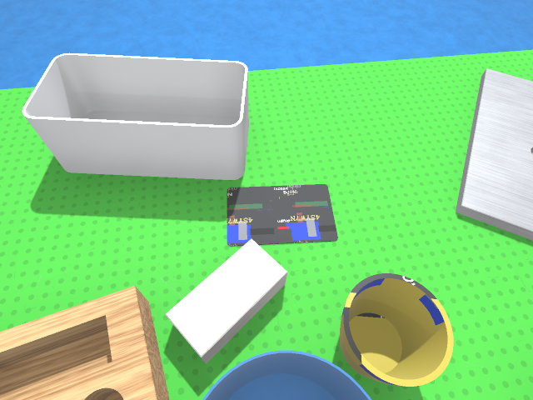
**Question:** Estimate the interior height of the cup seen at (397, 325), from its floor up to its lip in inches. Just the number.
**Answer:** 1.8

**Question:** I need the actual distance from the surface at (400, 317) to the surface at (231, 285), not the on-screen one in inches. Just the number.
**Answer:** 4.3

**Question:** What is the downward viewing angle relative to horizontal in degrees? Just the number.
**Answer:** 57

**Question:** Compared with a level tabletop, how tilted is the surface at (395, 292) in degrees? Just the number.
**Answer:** 81

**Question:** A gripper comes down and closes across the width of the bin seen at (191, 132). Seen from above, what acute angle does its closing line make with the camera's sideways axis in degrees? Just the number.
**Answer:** 90

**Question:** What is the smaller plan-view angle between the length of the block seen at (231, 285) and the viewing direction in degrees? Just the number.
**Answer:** 42

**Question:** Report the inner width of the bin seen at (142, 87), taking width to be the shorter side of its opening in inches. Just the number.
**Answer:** 2.8

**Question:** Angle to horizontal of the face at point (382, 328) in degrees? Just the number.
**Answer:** 0

